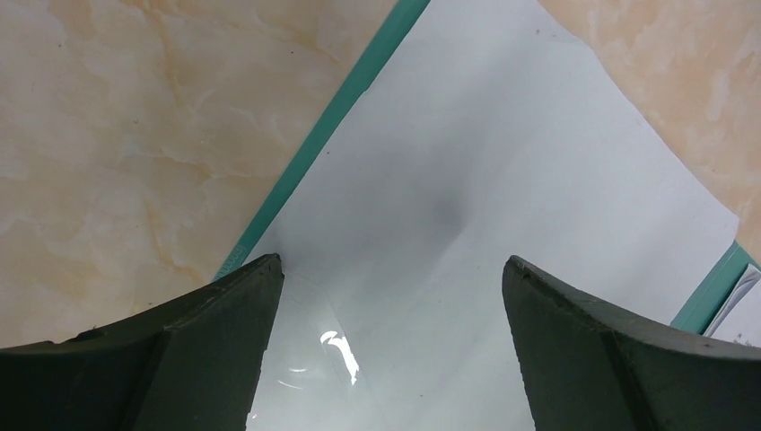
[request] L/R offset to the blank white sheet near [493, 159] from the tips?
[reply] 4.7 centimeters right.
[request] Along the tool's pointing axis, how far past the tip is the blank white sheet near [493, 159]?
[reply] 5.0 centimeters.
